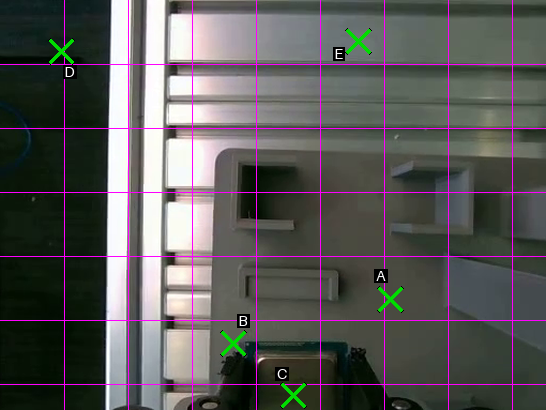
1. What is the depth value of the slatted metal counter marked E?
roughly 268 millimetres
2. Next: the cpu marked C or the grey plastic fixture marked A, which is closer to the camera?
the cpu
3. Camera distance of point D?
roughly 1147 millimetres
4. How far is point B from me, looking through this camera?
roughly 257 millimetres
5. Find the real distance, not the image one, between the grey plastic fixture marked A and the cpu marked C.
roughly 129 millimetres
